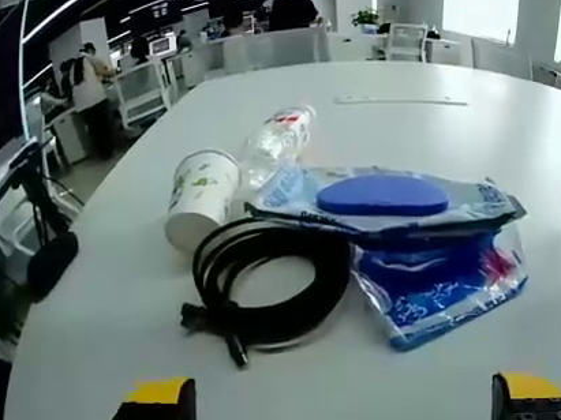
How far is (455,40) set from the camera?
304.0cm

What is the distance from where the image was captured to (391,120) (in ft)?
1.46

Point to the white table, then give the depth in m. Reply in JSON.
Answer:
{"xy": [500, 149], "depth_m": 0.342}

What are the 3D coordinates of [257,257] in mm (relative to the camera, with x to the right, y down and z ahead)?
(-19, 38, 233)

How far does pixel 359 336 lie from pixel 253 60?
117.5 cm

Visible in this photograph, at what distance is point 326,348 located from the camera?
165 millimetres

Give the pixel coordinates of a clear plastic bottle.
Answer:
[277,141]

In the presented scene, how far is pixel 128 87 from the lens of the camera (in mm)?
2285

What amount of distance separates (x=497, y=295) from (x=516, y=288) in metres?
0.02

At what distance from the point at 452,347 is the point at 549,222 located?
205 millimetres

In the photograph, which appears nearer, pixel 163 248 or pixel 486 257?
pixel 486 257

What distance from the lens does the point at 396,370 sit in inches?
5.62

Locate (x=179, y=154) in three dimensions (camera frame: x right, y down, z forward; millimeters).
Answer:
(-172, -96, 462)

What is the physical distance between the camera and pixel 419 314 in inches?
6.45

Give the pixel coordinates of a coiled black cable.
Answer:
(265,287)

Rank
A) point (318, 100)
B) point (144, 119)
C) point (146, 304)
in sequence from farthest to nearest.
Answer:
point (144, 119) → point (318, 100) → point (146, 304)

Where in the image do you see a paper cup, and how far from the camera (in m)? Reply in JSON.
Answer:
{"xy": [198, 198], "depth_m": 0.230}

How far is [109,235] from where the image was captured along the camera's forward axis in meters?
0.32

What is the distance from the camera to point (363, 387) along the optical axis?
139 mm

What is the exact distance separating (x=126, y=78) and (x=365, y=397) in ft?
9.64

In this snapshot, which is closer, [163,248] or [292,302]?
[292,302]
